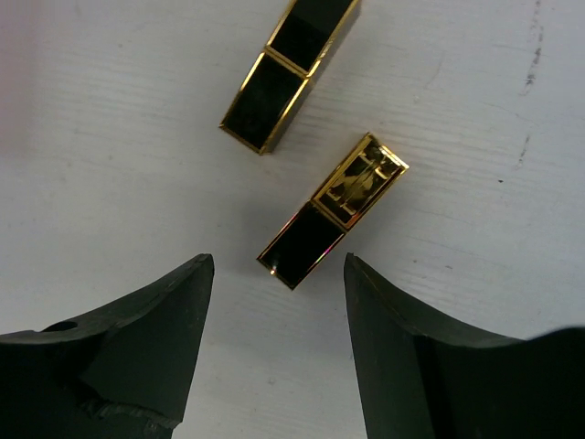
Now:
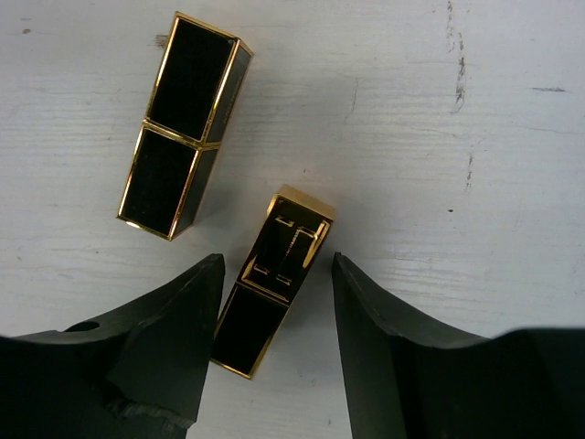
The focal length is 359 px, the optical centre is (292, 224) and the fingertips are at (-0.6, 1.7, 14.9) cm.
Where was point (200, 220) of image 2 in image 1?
[279, 150]
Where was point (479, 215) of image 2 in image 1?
[524, 190]
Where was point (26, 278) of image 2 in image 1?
[112, 177]
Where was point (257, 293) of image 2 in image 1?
[323, 213]
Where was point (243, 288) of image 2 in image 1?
[312, 207]
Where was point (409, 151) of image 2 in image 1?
[475, 122]
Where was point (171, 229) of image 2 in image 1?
[264, 145]
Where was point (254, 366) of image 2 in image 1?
[301, 275]
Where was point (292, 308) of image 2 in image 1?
[348, 236]
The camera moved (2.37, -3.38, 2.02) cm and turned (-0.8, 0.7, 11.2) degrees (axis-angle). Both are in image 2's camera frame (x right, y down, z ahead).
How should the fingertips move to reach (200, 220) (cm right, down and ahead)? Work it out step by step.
Same point in image 1: (279, 150)
Lens distortion: small
Corrected for the turn = (279, 150) rotated by (0.8, -0.7, -11.2) degrees = (260, 149)
Shift in y = 149 - 220 = -71 px
Pixels from centre = 149 - 224 = -75 px
Depth = (focal length * move down - pixels from centre * move ahead) / shift = (359 * (-3.38) - (-75) * 2.02) / (-71) = (-1213.42 - (-151.5)) / (-71) = -1061.92 / (-71) = 15.0 cm
Right of the camera = (x - centre x) * depth / focal length = (200 - 292) * 15.0 / 359 = -3.8 cm
Down from the camera = (y - centre y) * depth / focal length = (220 - 224) * 15.0 / 359 = -0.2 cm
Offset = (right, down, depth) - fingertips = (-3.8, -0.2, 15.0) - (-0.6, 1.7, 14.9) = (-3.2, -1.9, 0.1) cm
If I closed now, would that point be between the fingertips? maybe
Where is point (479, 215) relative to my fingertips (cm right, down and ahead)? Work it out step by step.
Same point in image 1: (524, 190)
Lens distortion: small
Corrected for the turn = (524, 190) rotated by (0.8, -0.7, -11.2) degrees = (507, 141)
Shift in y = 141 - 215 = -74 px
Pixels from centre = 141 - 224 = -83 px
Depth = (focal length * move down - pixels from centre * move ahead) / shift = (359 * (-3.38) - (-83) * 2.02) / (-74) = (-1213.42 - (-167.66)) / (-74) = -1045.76 / (-74) = 14.1 cm
Right of the camera = (x - centre x) * depth / focal length = (479 - 292) * 14.1 / 359 = 7.3 cm
Down from the camera = (y - centre y) * depth / focal length = (215 - 224) * 14.1 / 359 = -0.4 cm
Offset = (right, down, depth) - fingertips = (7.3, -0.4, 14.1) - (-0.6, 1.7, 14.9) = (7.9, -2.1, -0.8) cm
If I closed now, would that point be between the fingertips? no
